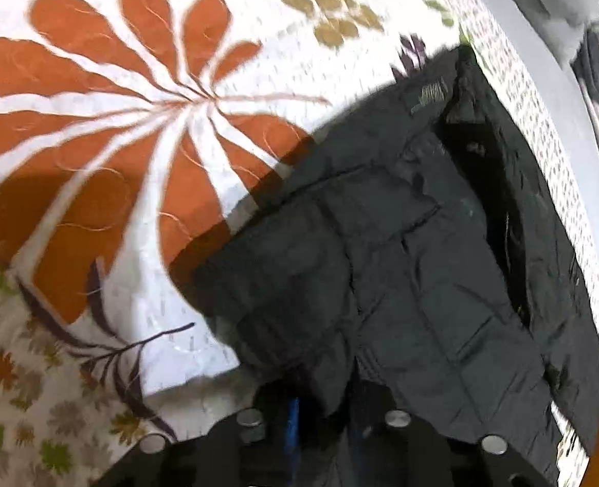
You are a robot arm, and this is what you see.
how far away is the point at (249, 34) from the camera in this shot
12.5 cm or so.

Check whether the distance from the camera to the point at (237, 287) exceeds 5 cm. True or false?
True.

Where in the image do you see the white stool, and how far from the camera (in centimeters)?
I don't see a white stool.

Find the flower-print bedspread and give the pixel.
(89, 125)

